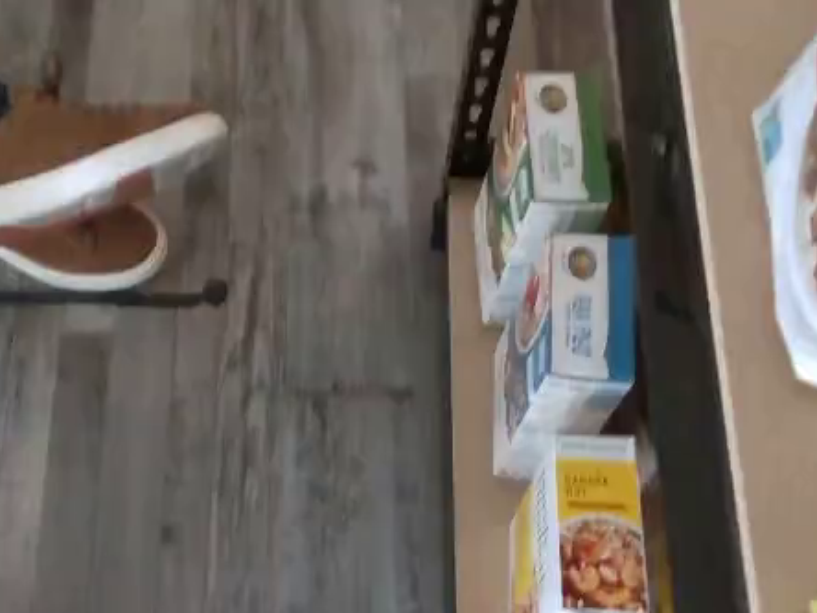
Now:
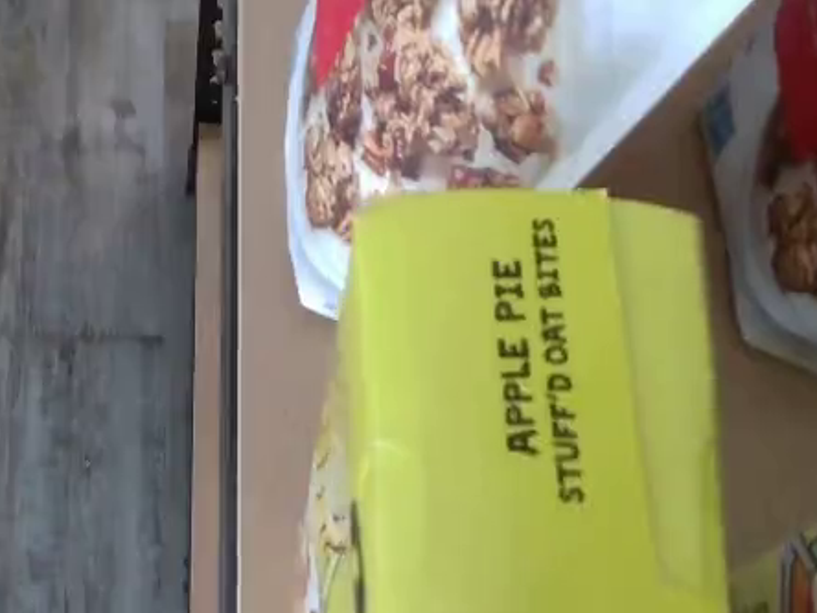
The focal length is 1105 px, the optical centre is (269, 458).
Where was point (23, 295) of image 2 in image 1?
[276, 352]
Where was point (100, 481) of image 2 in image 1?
[356, 533]
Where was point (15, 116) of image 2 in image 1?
[264, 180]
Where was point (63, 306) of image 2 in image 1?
[315, 361]
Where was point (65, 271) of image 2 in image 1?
[315, 327]
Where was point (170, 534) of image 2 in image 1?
[428, 588]
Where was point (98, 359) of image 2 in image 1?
[350, 414]
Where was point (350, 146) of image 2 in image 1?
out of view
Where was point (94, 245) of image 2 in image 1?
[343, 301]
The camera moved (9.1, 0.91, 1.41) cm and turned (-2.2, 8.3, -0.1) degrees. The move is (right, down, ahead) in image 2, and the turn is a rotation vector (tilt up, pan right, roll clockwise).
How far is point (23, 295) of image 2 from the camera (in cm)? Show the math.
Same point in image 1: (276, 352)
Lens distortion: small
Without the rotation = (276, 352) rotated by (2.2, -8.3, 0.1) degrees = (115, 308)
Parallax in x = 115 - 23 = 92 px
Pixels from centre = 115 - 269 = -154 px
Depth = (focal length × move right - pixels from centre × move ahead) / parallax = (1105 × 9.1 - (-154) × 1.41) / 92 = (10055.5 - (-217.14)) / 92 = 10272.64 / 92 = 111.7 cm
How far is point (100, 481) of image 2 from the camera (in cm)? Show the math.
Same point in image 1: (356, 533)
Lens distortion: small
Without the rotation = (356, 533) rotated by (2.2, -8.3, 0.1) degrees = (196, 490)
Parallax in x = 196 - 100 = 96 px
Pixels from centre = 196 - 269 = -73 px
Depth = (focal length × move right - pixels from centre × move ahead) / parallax = (1105 × 9.1 - (-73) × 1.41) / 96 = (10055.5 - (-102.93)) / 96 = 10158.43 / 96 = 105.8 cm
